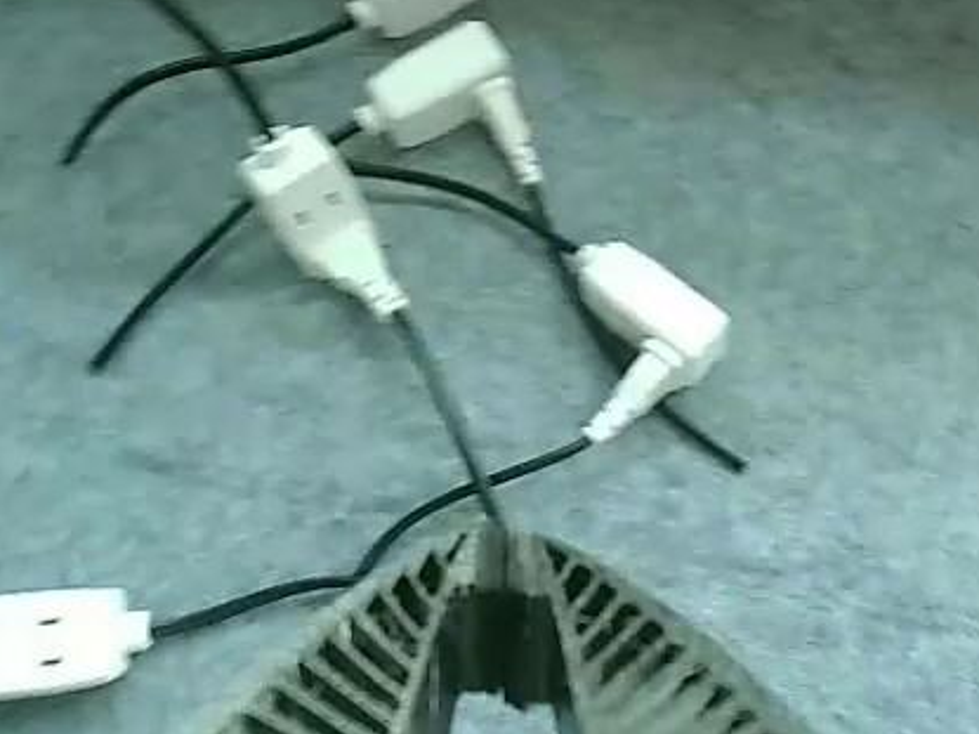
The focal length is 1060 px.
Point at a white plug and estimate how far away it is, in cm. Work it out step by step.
Position in the image: (12, 645)
Endpoints: (38, 593), (48, 694)
Size in pixels = √((48 − 38)² + (694 − 593)²) = 101 px
True size ≈ 2.9 cm
Distance = focal length × true size / size in pixels = 1060 × 2.9 / 101 = 30.4 cm
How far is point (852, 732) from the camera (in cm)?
32.6
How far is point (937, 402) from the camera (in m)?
0.36
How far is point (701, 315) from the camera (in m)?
0.34
